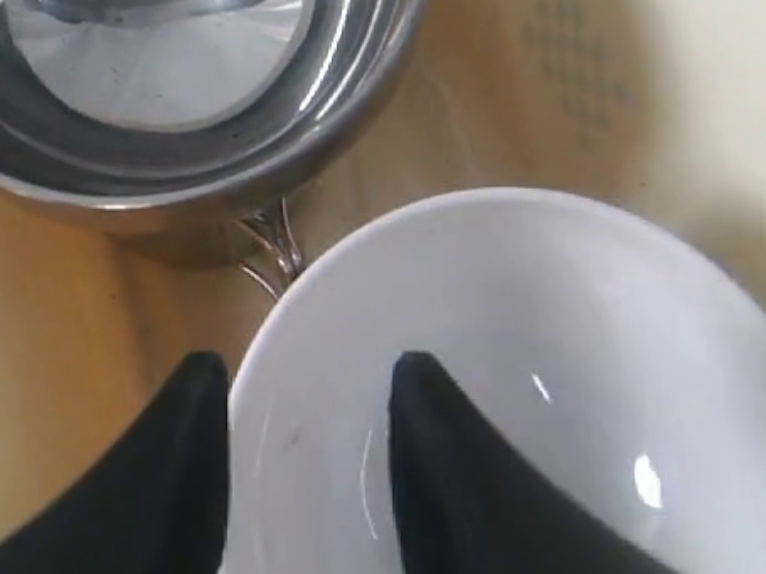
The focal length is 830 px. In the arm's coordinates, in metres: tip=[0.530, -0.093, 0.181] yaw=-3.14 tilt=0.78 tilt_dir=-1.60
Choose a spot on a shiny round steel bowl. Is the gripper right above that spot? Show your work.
Shiny round steel bowl: pixel (142, 22)
Where the gripper would land: (300, 450)
Offset right in the picture ≈ -0.038 m
Offset up in the picture ≈ 0.097 m
Picture right, in the arm's axes = (cos(yaw), sin(yaw)) = (cos(-3.14), sin(-3.14)) = (-1.000, -0.002)
Picture up, in the arm's axes = (-sin(yaw), cos(yaw)) = (0.002, -1.000)
Move = offset right × picture right + offset up × picture up = -0.038 × (-1.000, -0.002) + 0.097 × (0.002, -1.000) = (0.038, -0.097) m
New position = tip + move = (0.530, -0.093) + (0.038, -0.097) = (0.568, -0.190) m
Length of the move = √(0.038² + (-0.097)²) = 0.104 m
Lined up (within 0.02 m)? 0.104 ≥ 0.02, so no
